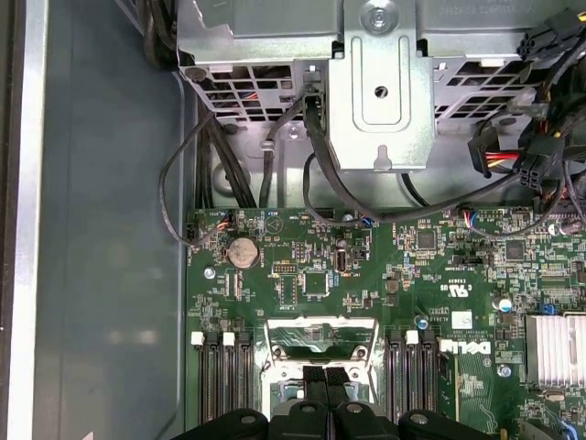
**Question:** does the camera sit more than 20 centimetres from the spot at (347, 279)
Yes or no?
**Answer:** Yes

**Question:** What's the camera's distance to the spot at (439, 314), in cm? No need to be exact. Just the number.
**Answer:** 24

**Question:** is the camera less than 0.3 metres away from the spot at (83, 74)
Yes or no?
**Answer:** Yes

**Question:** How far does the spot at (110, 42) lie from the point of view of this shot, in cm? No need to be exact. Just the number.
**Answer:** 16

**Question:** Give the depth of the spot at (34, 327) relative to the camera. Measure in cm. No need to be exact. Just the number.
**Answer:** 10

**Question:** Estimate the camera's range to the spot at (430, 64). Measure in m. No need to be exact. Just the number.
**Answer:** 0.17

